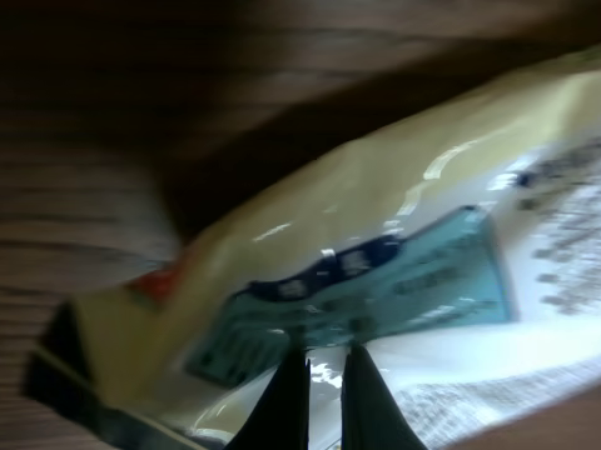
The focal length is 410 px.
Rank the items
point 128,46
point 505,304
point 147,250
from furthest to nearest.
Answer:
point 505,304, point 147,250, point 128,46

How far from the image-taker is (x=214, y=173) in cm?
9.2

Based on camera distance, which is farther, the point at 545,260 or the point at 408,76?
the point at 545,260

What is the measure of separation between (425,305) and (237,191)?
59 millimetres

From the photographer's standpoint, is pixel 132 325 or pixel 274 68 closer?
pixel 274 68

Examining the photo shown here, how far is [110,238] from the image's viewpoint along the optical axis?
9.6cm

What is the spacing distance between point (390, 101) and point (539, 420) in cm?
18.7

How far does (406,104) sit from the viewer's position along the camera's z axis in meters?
0.090

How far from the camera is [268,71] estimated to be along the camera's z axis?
0.269ft

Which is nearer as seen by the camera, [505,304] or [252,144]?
[252,144]

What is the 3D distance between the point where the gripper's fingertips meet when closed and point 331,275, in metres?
0.022

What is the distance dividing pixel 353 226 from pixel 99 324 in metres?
0.068

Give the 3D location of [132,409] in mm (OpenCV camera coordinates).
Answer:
(-43, 47, 104)

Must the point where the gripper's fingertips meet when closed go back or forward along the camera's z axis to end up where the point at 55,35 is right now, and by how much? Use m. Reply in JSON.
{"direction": "back", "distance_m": 0.022}

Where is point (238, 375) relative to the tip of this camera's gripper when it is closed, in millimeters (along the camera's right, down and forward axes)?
(-18, 3, 5)

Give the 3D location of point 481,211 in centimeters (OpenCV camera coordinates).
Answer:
(4.5, -0.3, 9.9)

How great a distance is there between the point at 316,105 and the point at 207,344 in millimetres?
61

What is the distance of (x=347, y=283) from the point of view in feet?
0.322

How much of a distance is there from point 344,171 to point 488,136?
33 mm

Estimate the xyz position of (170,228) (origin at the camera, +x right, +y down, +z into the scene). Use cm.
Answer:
(-3.1, 0.1, 9.8)

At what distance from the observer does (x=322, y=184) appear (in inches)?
3.52

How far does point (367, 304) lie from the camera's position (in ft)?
0.337

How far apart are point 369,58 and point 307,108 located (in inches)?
0.65

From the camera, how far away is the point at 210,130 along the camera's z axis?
8.7cm

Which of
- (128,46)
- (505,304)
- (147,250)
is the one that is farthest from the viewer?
(505,304)

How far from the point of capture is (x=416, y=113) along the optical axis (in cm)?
9.2

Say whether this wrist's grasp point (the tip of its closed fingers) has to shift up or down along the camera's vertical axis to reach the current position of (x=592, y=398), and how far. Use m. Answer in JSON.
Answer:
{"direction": "down", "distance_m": 0.050}
